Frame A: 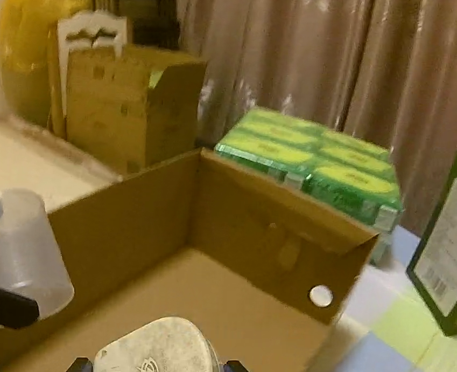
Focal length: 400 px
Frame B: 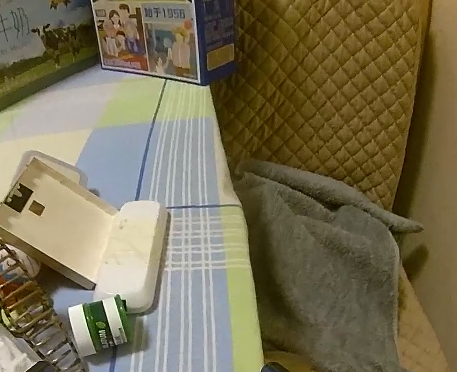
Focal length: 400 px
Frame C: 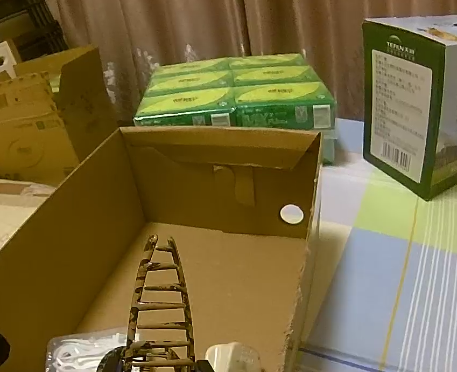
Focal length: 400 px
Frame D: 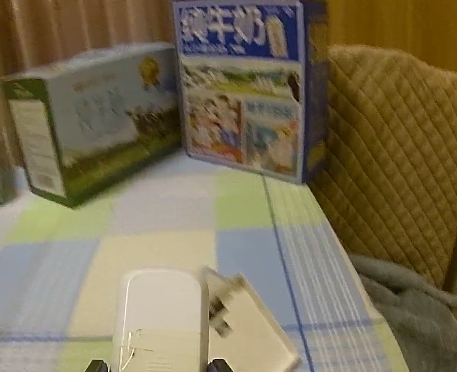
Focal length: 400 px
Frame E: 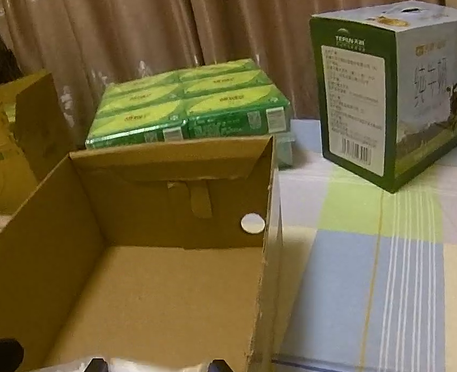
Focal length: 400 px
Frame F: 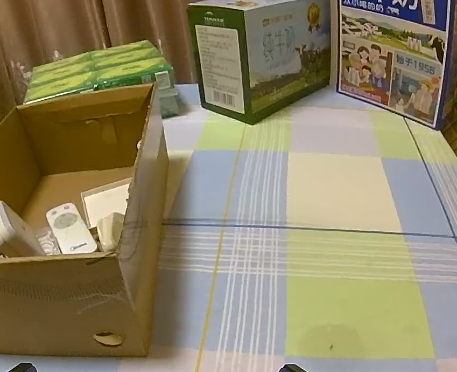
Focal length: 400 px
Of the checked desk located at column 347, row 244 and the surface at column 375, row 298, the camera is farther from the checked desk located at column 347, row 244.
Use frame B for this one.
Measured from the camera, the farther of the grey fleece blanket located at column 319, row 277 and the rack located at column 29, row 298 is the grey fleece blanket.
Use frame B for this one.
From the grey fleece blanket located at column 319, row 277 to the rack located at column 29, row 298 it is 18.9 inches.
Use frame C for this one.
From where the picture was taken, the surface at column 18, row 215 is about 41.3 inches away.
